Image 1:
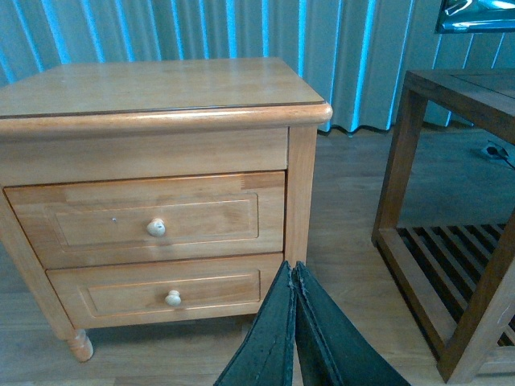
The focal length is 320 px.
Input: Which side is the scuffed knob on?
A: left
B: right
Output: A: left
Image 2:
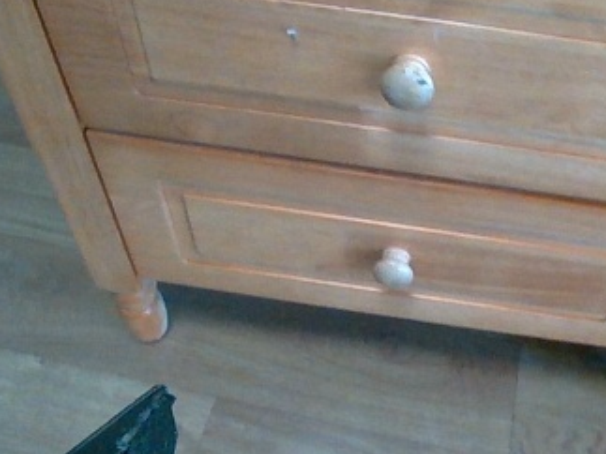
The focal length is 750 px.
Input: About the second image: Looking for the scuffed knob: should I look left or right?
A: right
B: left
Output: A: right
